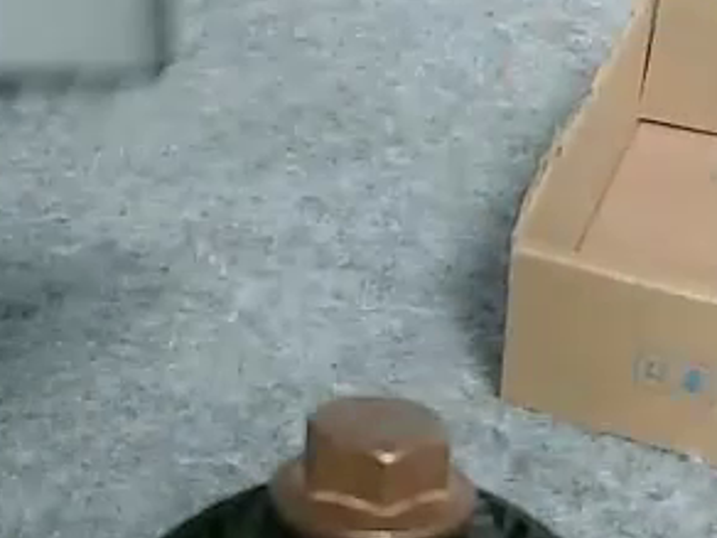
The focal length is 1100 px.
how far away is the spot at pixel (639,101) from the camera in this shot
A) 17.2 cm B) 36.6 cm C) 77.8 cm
B
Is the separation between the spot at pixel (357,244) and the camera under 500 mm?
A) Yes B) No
A
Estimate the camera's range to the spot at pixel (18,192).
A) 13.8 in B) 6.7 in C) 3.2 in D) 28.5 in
A
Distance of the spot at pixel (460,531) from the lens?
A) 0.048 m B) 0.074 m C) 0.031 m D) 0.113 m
D
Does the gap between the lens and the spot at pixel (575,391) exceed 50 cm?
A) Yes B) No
B
